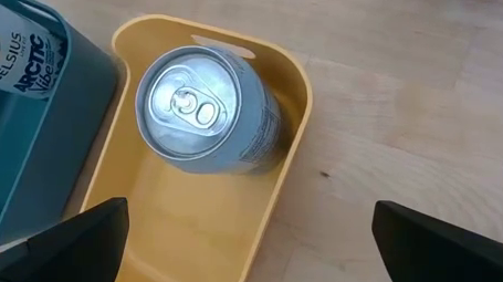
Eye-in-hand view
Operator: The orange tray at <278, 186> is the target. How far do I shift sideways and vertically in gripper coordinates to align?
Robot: 22 millimeters to the right and 32 millimeters down.
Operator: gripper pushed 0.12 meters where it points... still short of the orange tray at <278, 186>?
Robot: no
